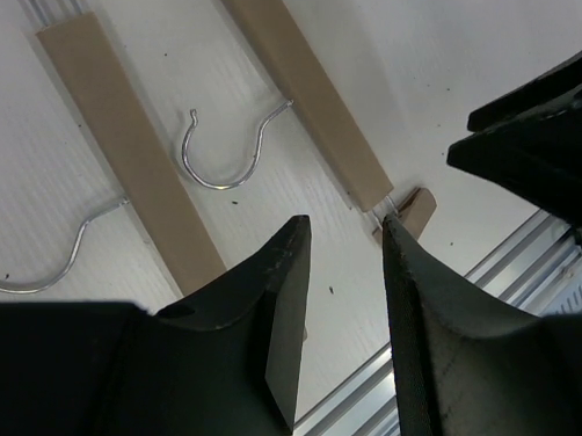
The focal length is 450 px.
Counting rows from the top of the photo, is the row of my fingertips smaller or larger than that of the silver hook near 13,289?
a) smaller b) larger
a
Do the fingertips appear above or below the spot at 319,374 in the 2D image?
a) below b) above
b
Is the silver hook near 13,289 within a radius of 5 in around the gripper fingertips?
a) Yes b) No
b
